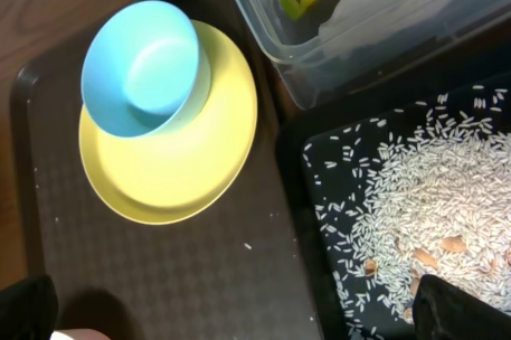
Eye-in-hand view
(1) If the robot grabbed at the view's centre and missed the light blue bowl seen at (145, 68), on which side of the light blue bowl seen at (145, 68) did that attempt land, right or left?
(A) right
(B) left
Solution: (A) right
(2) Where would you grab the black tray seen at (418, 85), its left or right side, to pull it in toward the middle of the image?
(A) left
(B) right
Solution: (A) left
